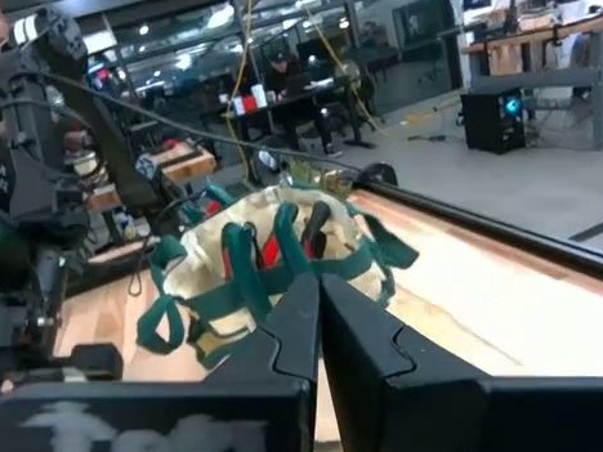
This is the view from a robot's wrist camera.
Prompt: Depth of the table near [455, 332] from the viewer? Roughly is fine. Use a full sentence.
Response: Seen from the camera, the table near [455, 332] lies at a depth of 38 centimetres.

Prompt: Depth of pixel [30, 326] from the viewer? Roughly is fine. Use a full sentence.
Response: The estimated depth of pixel [30, 326] from the camera is 36 centimetres.

Prompt: Has pixel [402, 197] got more than 30 centimetres of space between it and the camera? (yes/no)
Response: Yes.

